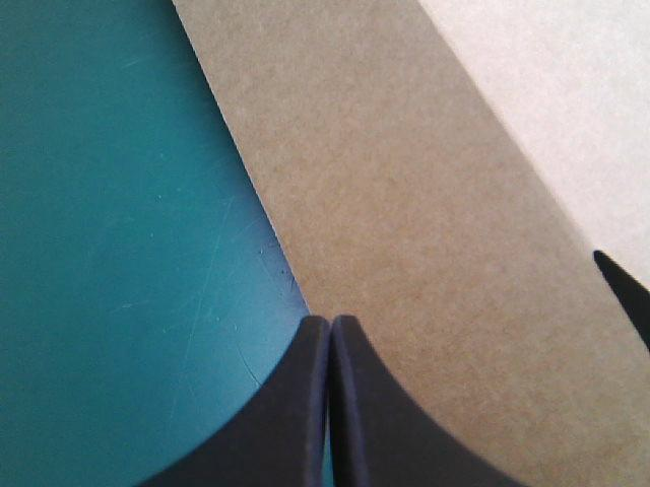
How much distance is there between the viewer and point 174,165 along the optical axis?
257 millimetres

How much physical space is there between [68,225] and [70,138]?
0.050 meters

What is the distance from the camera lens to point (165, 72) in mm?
278

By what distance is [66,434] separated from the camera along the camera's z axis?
21.5cm

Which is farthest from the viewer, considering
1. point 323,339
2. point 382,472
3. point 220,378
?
point 220,378

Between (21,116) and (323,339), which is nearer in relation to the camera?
(323,339)

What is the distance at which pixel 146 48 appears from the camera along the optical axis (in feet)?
0.936

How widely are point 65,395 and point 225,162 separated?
0.128 metres

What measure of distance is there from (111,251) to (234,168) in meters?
0.071

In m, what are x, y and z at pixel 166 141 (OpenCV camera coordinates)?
(-0.082, -0.041, 0.263)

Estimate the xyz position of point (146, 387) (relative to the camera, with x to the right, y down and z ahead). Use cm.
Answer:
(-7.7, 7.3, 21.9)

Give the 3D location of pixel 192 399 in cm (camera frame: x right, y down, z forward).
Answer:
(-5.6, 7.7, 21.6)

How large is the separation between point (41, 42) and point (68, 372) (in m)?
0.192

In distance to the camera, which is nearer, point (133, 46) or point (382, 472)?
point (382, 472)

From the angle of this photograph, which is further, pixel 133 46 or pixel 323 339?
pixel 133 46

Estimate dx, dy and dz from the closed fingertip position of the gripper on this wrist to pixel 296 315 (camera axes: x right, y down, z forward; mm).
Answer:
(-14, 11, 103)

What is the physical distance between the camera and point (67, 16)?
0.299 meters

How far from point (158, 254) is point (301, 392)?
174mm

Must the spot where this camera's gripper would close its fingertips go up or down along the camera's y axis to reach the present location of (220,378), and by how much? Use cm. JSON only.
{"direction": "down", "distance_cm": 3.7}

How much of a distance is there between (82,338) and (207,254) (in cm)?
6.6

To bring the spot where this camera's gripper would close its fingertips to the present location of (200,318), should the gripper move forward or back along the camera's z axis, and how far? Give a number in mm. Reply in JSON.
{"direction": "forward", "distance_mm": 105}

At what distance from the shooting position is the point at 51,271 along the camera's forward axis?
0.796ft

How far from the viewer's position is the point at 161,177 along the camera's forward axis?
0.839 feet

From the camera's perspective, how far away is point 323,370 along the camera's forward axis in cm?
9.3

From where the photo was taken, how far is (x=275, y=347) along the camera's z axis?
221 mm

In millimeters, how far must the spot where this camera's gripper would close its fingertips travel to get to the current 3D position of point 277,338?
104

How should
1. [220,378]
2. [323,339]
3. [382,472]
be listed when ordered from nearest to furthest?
[382,472] < [323,339] < [220,378]
